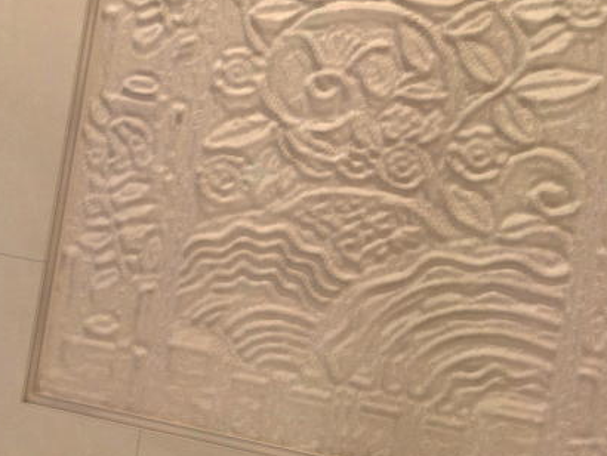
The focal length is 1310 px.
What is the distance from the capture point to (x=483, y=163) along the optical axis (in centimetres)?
211

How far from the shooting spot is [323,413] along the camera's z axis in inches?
84.6

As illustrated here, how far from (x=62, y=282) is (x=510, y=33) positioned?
0.84 m

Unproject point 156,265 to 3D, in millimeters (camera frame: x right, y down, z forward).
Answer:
(-246, 63, 2186)

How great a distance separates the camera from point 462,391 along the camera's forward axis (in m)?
2.12

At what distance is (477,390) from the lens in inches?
83.1

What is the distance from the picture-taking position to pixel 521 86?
82.4 inches

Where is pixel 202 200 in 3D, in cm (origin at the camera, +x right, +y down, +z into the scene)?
(-17, -5, 218)

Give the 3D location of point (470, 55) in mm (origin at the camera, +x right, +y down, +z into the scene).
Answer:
(263, -275, 2109)

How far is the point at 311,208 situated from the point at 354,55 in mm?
257

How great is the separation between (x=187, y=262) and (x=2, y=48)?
49 centimetres

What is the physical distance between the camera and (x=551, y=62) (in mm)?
2086

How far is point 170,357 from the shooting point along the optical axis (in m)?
2.19

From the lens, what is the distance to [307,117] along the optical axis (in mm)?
2152

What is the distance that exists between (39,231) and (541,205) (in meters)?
0.82

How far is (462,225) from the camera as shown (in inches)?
83.2

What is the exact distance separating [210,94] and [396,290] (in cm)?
44

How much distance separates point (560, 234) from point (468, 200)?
15 cm
